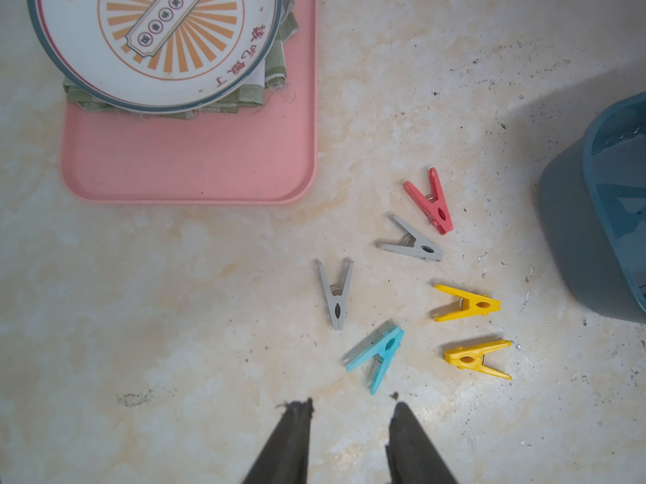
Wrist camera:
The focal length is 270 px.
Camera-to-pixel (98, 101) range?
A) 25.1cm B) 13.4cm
A)
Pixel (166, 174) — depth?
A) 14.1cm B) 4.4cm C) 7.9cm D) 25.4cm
D)
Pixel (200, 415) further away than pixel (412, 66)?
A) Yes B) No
B)
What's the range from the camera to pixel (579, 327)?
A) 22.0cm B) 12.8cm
A)
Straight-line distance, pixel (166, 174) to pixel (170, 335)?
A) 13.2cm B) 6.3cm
A)
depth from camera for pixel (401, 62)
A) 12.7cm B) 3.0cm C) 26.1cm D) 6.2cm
C)
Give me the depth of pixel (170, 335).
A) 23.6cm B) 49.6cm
A)
